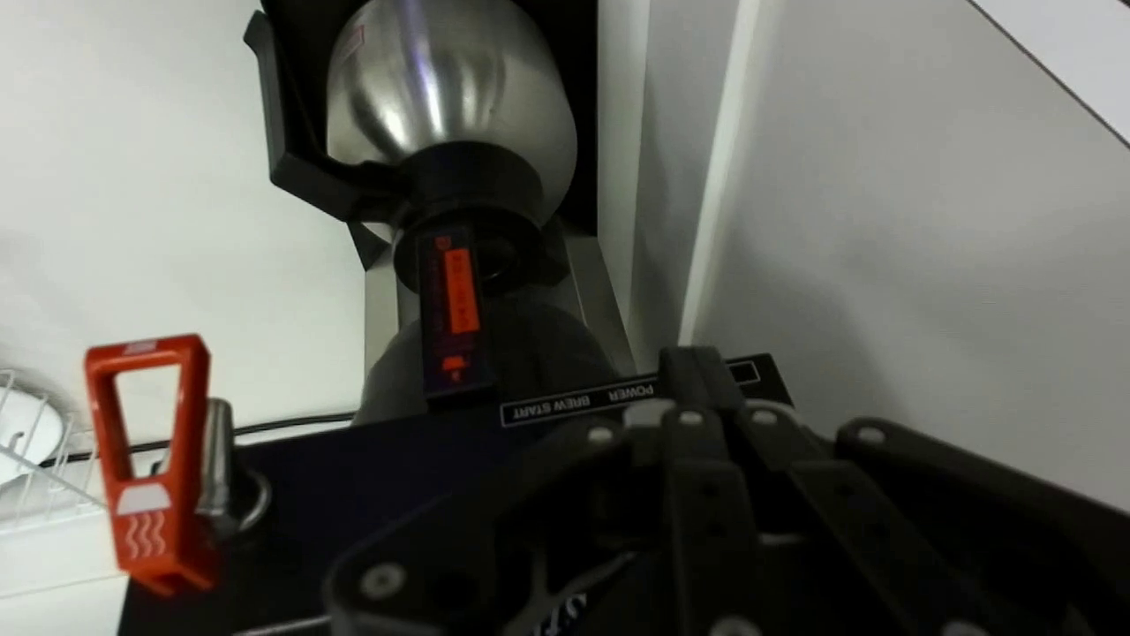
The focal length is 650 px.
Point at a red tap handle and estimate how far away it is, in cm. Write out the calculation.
Position in the image: (169, 477)
Endpoints: (144, 341), (176, 594)
Apparent size = sqrt((176 - 144)^2 + (594 - 341)^2) = 255 px
Actual size ≈ 6.6 cm
Depth = focal length * actual size / apparent size = 650 * 6.6 / 255 = 16.8 cm
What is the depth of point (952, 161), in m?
0.221
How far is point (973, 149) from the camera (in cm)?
21.2
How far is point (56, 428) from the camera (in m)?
0.704
